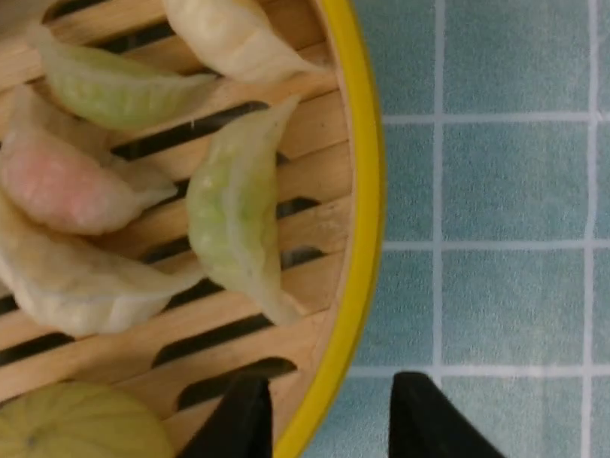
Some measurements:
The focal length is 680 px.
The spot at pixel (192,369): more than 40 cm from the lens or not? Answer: Nope.
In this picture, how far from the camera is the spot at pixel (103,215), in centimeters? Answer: 17.0
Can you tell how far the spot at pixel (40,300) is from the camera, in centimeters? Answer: 16.2
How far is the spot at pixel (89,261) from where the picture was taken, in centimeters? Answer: 17.1
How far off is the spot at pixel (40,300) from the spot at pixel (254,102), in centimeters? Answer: 7.6
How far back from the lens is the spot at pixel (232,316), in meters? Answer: 0.188
